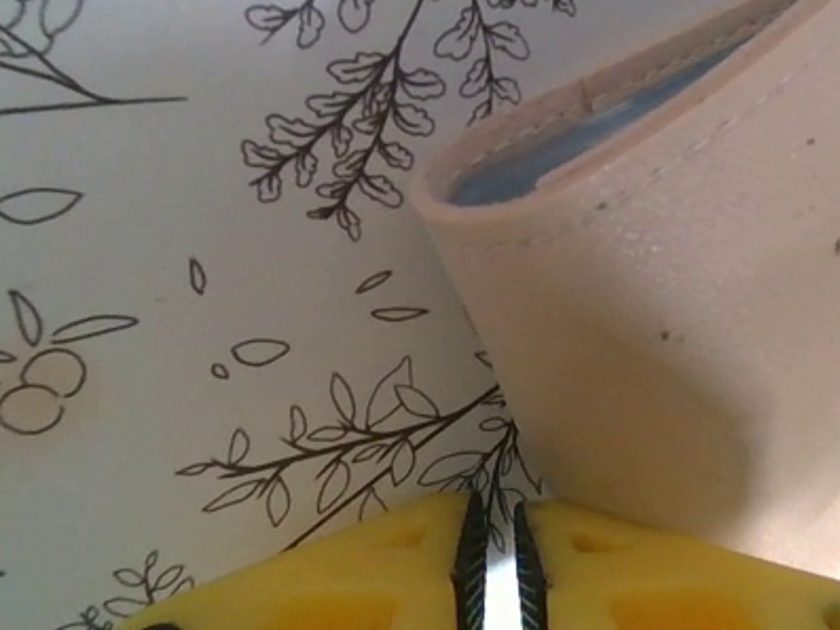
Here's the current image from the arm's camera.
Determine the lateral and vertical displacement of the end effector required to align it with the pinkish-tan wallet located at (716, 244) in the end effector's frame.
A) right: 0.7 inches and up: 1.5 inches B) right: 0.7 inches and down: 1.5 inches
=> A
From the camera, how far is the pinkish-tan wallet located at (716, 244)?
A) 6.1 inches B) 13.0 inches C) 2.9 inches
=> C
